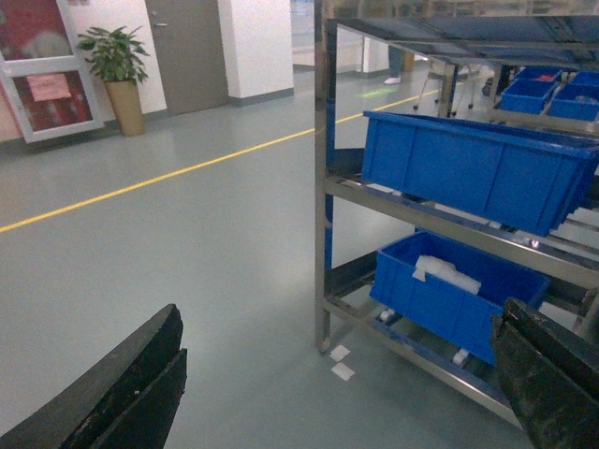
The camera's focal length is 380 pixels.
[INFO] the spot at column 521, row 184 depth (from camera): 72.4 cm.
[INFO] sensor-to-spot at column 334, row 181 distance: 97.8 cm.
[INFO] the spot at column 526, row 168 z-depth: 71.2 cm.
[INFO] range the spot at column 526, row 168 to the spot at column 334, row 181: 43.5 cm.
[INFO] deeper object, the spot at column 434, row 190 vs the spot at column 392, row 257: The spot at column 392, row 257.
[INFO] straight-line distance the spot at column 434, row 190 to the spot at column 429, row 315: 40.4 cm.
